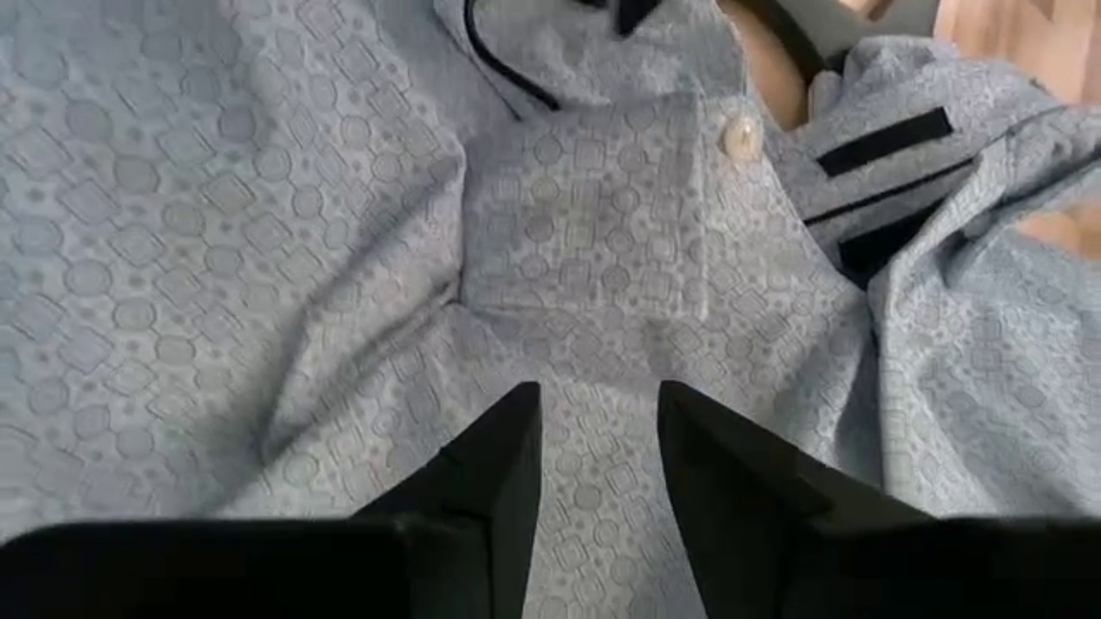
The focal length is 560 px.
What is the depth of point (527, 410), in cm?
9.0
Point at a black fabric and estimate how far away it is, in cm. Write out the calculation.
Pixel: (926, 128)
Opposite edges: (821, 166), (949, 119)
Apparent span = sqrt((949 - 821)^2 + (166 - 119)^2) = 136 px
Real span: about 4.9 cm
Distance from the camera = focal length * real span / apparent span = 560 * 4.9 / 136 = 20.2 cm
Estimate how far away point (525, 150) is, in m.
0.160
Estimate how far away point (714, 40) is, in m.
0.204
